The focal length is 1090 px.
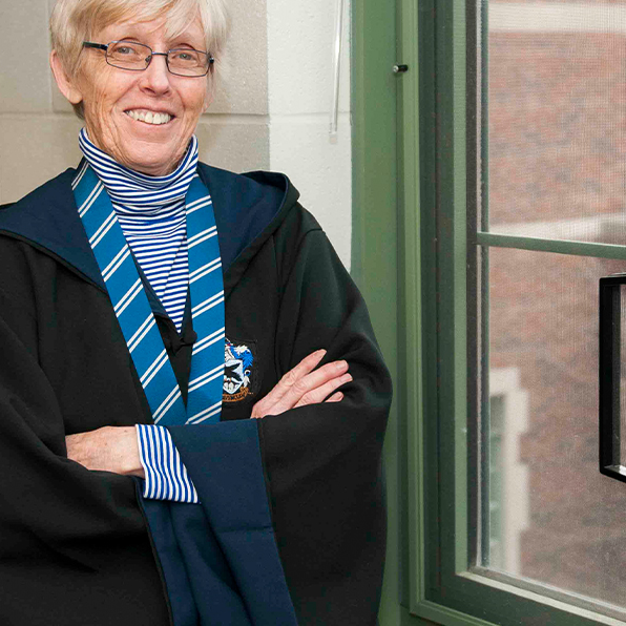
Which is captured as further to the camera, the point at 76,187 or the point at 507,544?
the point at 507,544

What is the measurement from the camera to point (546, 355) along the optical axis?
1684 millimetres

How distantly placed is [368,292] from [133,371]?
0.54 m

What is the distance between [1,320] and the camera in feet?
4.31

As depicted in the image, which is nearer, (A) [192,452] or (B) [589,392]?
(A) [192,452]

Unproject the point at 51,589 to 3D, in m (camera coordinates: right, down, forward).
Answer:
(-0.31, 0.33, 1.30)

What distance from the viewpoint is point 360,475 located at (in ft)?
4.60

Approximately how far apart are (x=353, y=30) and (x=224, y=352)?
63 cm

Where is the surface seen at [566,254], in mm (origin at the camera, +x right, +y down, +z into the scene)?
(377, -87, 1626)

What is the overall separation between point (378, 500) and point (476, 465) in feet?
1.31

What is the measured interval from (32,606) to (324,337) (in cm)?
50

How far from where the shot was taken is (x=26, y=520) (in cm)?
126

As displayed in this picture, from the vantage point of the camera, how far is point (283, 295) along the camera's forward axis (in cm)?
147

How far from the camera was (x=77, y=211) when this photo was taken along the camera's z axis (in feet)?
4.68

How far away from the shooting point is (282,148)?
1718mm

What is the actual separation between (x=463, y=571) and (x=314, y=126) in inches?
30.6

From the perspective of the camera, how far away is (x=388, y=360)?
1840 mm

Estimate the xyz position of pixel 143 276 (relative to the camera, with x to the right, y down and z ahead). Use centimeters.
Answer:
(-22, -5, 143)

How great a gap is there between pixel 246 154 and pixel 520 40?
46 cm

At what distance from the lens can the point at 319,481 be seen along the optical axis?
136 centimetres
